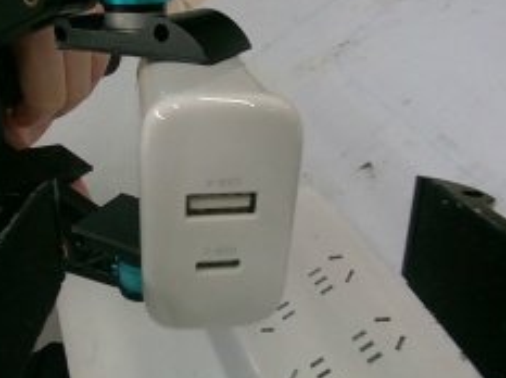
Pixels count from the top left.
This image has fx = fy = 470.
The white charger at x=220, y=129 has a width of 31 millimetres.
